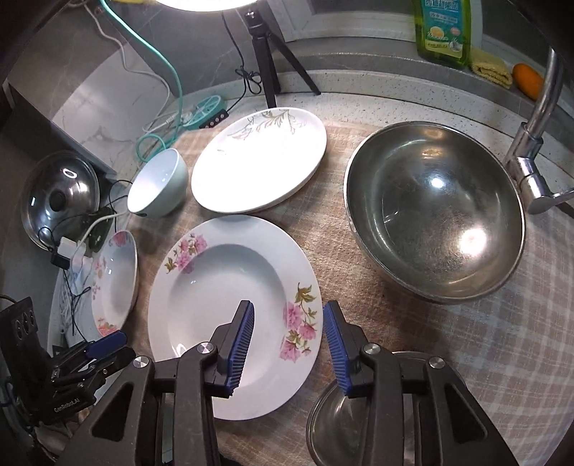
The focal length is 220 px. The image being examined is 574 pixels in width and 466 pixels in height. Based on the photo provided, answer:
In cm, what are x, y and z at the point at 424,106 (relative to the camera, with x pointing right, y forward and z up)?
(23.6, 26.9, 24.6)

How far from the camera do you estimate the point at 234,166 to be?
0.958 ft

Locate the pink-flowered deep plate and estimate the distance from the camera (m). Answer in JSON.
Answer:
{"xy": [229, 287], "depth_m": 0.222}

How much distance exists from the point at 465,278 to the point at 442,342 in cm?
6.4

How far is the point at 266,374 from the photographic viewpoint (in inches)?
6.51

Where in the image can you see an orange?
(527, 80)

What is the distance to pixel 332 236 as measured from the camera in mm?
208

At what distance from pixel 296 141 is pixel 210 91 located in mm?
379

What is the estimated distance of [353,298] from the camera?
182 mm

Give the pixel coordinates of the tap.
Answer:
(537,125)

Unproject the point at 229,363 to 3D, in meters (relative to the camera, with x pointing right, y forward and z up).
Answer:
(-0.022, 0.072, -0.042)

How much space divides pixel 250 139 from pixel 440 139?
25.5 centimetres

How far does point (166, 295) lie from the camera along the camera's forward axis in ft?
0.742

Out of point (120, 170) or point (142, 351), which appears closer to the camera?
point (142, 351)

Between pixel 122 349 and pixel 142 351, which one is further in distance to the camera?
pixel 142 351

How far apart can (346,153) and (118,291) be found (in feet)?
1.350

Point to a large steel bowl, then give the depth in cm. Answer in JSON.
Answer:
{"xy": [434, 212], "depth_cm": 15.9}

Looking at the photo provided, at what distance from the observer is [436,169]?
0.493ft

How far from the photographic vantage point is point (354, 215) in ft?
0.453

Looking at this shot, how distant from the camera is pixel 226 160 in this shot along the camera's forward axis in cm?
29.7

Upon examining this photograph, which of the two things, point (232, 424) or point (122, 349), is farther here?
point (232, 424)
